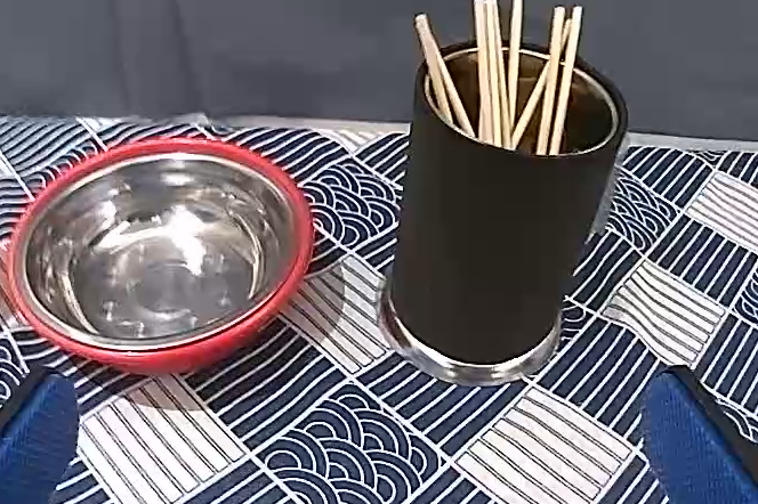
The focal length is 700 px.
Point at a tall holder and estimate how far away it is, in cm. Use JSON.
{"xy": [494, 228], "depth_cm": 32.9}
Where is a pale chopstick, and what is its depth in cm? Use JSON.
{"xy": [564, 89], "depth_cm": 36.6}
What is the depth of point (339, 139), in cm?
56.4
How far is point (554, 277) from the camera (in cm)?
36.0
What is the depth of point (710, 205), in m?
0.525
